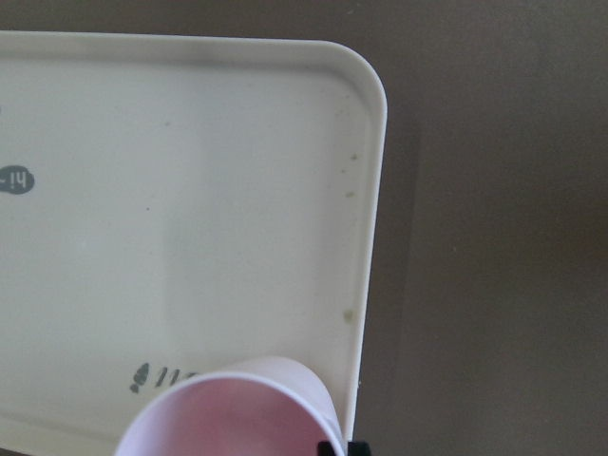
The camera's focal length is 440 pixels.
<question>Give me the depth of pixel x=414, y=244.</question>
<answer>20.9 cm.</answer>
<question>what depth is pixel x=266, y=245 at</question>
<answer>22.1 cm.</answer>
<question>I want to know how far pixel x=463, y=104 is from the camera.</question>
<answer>20.7 cm.</answer>
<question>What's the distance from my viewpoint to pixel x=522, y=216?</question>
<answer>20.1 cm.</answer>
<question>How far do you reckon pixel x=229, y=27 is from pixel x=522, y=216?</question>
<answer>17.2 cm.</answer>
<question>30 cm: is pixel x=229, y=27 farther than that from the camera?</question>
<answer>No.</answer>
